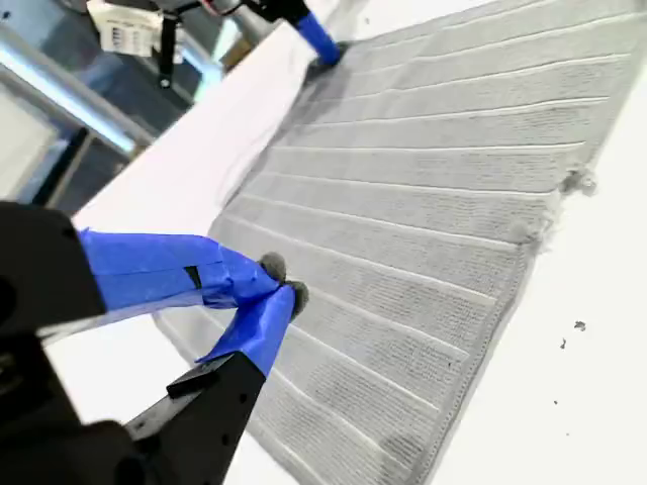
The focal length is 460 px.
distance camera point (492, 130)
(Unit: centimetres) roughly 22.8 centimetres
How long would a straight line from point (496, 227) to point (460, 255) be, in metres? roughly 0.019 metres
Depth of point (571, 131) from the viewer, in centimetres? roughly 19.1 centimetres
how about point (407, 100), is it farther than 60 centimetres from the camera no
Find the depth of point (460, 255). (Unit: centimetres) roughly 19.9 centimetres
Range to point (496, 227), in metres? roughly 0.193 metres
